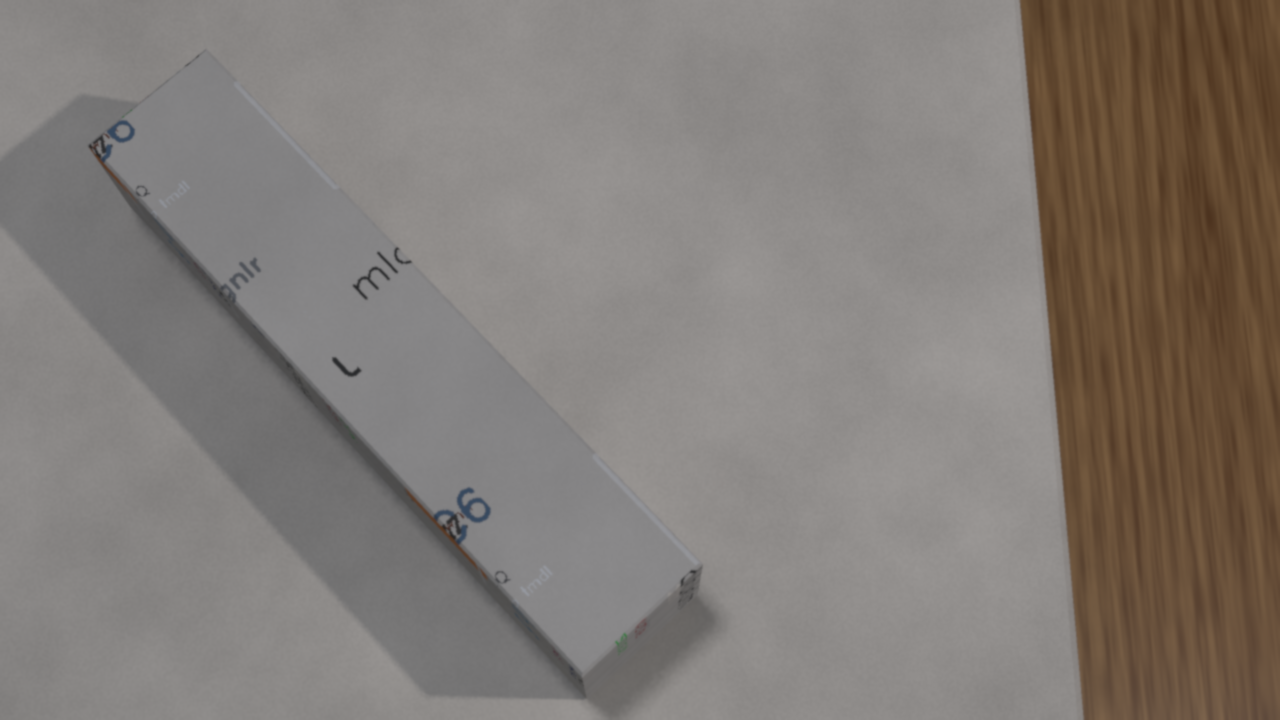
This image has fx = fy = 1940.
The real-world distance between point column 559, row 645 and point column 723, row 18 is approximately 19.6 cm.
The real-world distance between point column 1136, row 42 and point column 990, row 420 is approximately 109.3 cm.
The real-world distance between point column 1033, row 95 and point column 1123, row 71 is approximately 7.5 cm.
